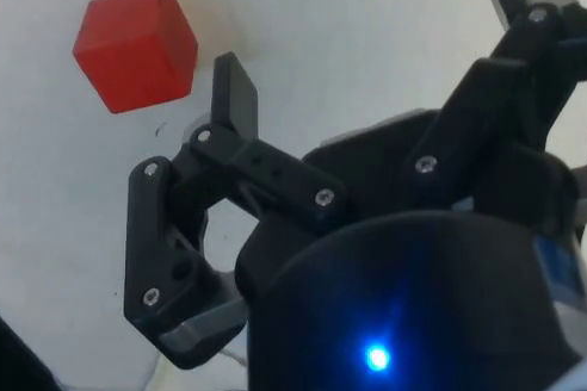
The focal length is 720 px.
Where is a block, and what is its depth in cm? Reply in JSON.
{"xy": [135, 48], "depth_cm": 38.4}
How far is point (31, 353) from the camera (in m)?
0.727
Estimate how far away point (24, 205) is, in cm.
56.1
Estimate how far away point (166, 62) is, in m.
0.390
